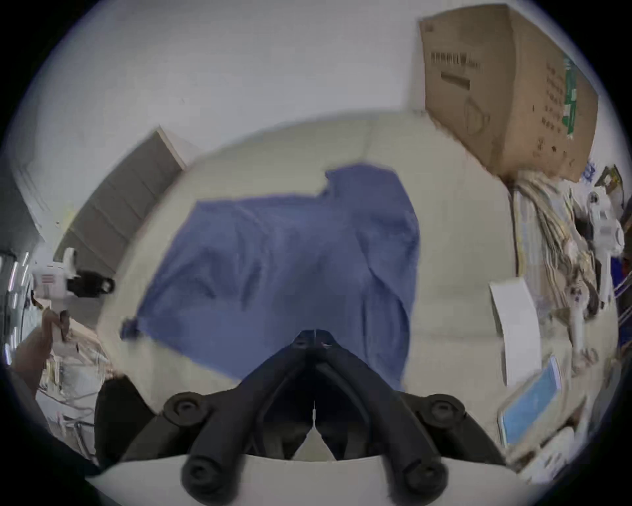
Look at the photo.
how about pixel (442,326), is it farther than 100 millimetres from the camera yep
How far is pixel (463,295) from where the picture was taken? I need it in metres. Roughly 0.212 metres.
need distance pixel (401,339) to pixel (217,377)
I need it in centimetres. I get 28.6 centimetres.
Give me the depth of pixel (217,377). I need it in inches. Its depth is about 9.2 inches.
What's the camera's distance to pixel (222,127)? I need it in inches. I'd estimate 32.1 inches.
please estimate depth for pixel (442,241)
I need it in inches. 10.5 inches or so.
